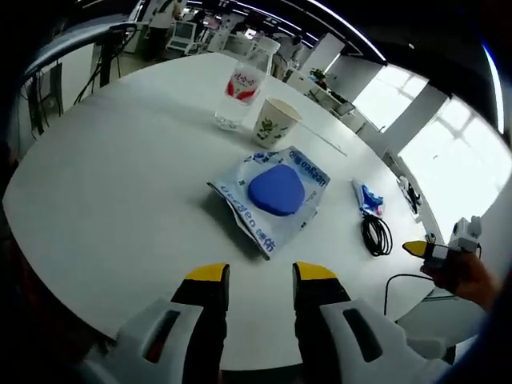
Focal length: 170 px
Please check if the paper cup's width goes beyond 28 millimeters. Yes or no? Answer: Yes
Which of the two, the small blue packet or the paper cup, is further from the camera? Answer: The small blue packet
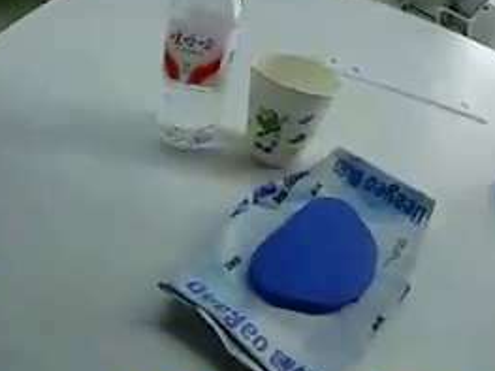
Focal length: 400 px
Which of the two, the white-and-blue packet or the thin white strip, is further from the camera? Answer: The thin white strip
